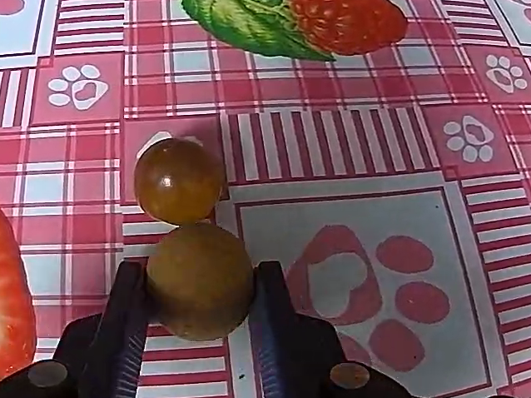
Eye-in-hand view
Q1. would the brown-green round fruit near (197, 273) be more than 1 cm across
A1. yes

